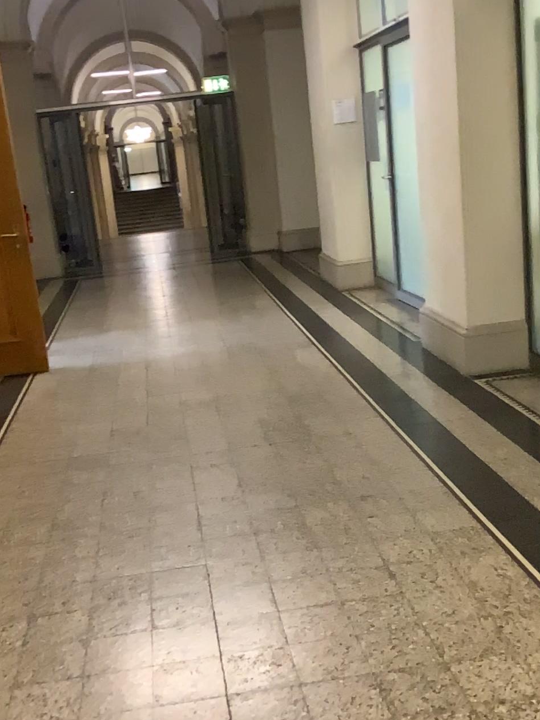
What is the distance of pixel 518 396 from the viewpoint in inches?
184

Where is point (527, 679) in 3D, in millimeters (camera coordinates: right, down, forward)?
(669, 833, 2416)

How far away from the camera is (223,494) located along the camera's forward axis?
387 centimetres

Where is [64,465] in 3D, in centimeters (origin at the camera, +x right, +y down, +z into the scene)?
(-100, 52, 441)

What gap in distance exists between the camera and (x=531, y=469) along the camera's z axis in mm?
3823

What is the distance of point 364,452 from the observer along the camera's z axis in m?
4.23

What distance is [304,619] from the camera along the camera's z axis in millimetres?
2799

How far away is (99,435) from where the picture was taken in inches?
190

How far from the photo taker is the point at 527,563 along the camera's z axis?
302cm

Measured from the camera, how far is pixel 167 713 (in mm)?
2393

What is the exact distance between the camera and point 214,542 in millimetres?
3404

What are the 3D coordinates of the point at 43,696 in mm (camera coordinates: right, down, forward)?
(-633, 940, 2513)
